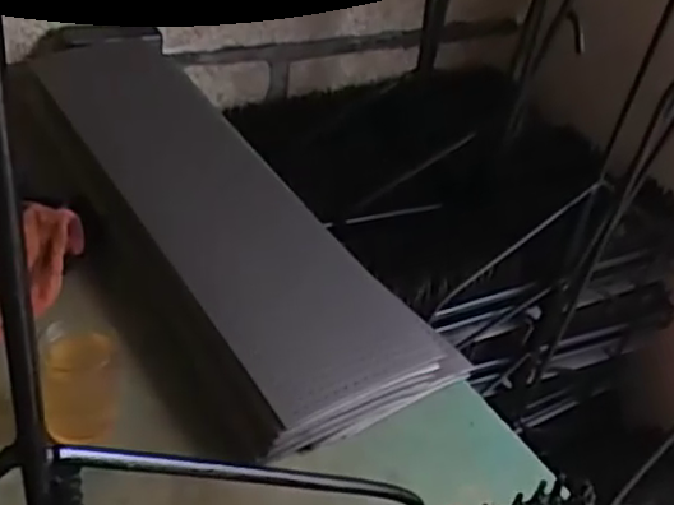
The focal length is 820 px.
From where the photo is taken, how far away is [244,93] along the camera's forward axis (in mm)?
1320

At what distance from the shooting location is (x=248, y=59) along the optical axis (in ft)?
4.246

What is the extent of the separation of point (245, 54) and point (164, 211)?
22.65 inches

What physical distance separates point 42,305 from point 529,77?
0.664m

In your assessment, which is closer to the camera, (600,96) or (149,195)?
(149,195)

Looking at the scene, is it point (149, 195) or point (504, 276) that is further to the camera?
point (504, 276)

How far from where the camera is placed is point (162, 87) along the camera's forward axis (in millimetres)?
931

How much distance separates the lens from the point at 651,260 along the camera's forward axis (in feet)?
4.121

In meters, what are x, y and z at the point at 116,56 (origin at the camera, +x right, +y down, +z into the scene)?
(-0.259, -0.231, 0.963)

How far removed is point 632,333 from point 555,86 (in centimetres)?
45.5

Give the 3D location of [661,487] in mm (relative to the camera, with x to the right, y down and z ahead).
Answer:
(558, 405, 1438)

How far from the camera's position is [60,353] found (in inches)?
23.28

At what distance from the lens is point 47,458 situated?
312 millimetres

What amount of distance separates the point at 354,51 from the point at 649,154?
2.049 feet

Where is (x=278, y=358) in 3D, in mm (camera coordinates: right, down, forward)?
(-45, 83, 640)

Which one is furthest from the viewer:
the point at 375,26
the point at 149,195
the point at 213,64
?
the point at 375,26

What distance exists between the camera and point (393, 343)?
66.6 centimetres

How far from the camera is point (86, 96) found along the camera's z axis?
0.904 m

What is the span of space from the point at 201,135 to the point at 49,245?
0.801 feet

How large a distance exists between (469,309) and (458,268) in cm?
5.5

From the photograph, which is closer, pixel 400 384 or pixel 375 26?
pixel 400 384

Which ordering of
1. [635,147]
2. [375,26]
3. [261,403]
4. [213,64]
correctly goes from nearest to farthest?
[261,403], [635,147], [213,64], [375,26]

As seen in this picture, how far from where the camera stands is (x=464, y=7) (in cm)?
145.2
